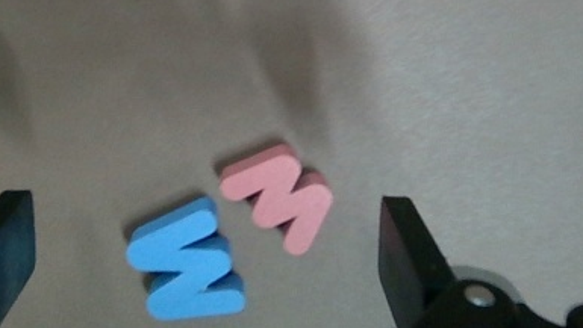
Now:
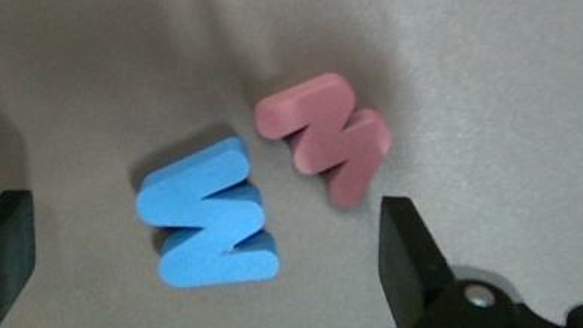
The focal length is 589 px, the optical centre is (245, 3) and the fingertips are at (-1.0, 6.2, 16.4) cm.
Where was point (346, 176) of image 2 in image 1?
[295, 229]
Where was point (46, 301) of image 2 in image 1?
out of view
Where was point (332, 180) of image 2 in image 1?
[285, 232]
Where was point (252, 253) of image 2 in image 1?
[223, 292]
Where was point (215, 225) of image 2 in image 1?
[192, 270]
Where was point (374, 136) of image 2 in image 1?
[318, 196]
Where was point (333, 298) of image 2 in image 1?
[293, 326]
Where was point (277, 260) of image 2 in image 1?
[244, 297]
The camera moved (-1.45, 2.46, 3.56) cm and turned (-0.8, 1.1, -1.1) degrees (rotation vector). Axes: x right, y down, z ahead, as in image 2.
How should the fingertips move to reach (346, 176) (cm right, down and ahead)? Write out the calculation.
In image 1: (295, 229)
Lens distortion: small
Without the rotation = (295, 229) rotated by (0.8, -1.1, 1.1) degrees = (279, 220)
Disparity in x = 279 - 346 = -67 px
Pixels from centre = 279 - 245 = 34 px
Depth = (focal length * move right - pixels from centre * move ahead) / disparity = (589 * (-1.45) - 34 * 3.56) / (-67) = (-854.05 - 121.04) / (-67) = -975.09 / (-67) = 14.6 cm
Right of the camera = (x - centre x) * depth / focal length = (346 - 245) * 14.6 / 589 = 2.5 cm
Down from the camera = (y - centre y) * depth / focal length = (176 - 3) * 14.6 / 589 = 4.3 cm
From the fingertips = (right, down, depth) - fingertips = (2.5, 4.3, 14.6) - (-1.0, 6.2, 16.4) = (3.5, -1.9, -1.8) cm
Is that point where the fingertips would close? no
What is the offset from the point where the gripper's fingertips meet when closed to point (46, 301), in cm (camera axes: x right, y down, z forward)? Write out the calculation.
In image 1: out of view, so can't triangulate
Depth: about 16.3 cm
Right of the camera: about -5.6 cm
Down from the camera: about 8.4 cm
From the fingertips = (right, down, depth) - fingertips = (-5.6, 8.4, 16.3) - (-1.0, 6.2, 16.4) = (-4.6, 2.2, -0.1) cm
Is that point where the fingertips would close? no
